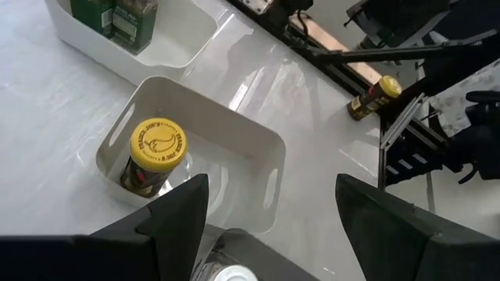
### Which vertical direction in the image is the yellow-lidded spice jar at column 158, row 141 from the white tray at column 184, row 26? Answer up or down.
down

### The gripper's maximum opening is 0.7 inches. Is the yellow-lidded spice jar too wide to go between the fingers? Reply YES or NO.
YES

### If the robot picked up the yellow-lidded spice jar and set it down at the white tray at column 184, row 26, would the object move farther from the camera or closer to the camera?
farther

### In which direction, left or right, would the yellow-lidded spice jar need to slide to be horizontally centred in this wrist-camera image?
right

